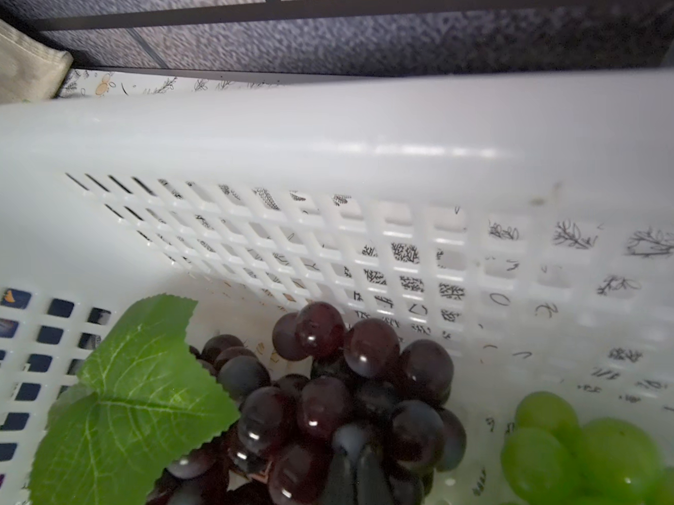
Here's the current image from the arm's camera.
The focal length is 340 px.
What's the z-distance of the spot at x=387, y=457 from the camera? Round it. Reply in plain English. The spot at x=387, y=457 sits about 9 cm away.
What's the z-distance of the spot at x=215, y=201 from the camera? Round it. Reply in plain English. The spot at x=215, y=201 sits about 9 cm away.
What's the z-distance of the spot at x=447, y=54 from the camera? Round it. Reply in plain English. The spot at x=447, y=54 sits about 20 cm away.
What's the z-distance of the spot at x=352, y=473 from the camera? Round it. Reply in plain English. The spot at x=352, y=473 sits about 8 cm away.
